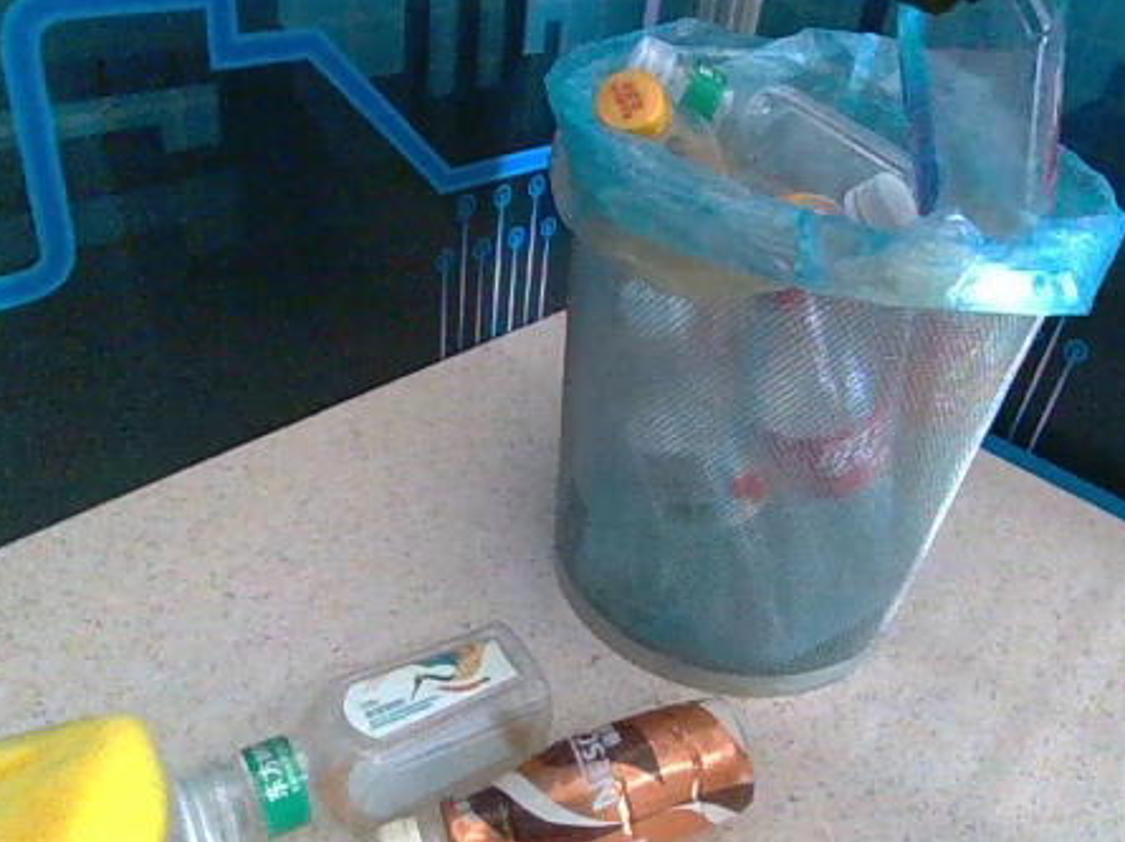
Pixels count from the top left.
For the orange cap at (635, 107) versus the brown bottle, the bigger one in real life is the brown bottle.
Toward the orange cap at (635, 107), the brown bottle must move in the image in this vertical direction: up.
